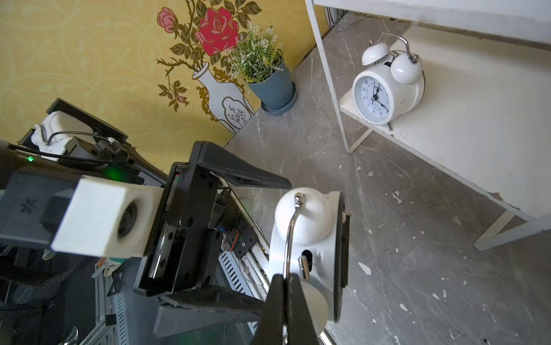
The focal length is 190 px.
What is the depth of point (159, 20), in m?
0.49
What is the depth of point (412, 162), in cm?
42.0
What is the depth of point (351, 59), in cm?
61.6
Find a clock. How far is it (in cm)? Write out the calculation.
Pixel: (389, 86)
Edges: (361, 71), (423, 92)
Apparent span = √((423 − 361)² + (92 − 71)²) = 65 px
Actual span ≈ 8.1 cm
Distance = focal length × actual span ÷ apparent span = 190 × 8.1 ÷ 65 = 23.7 cm
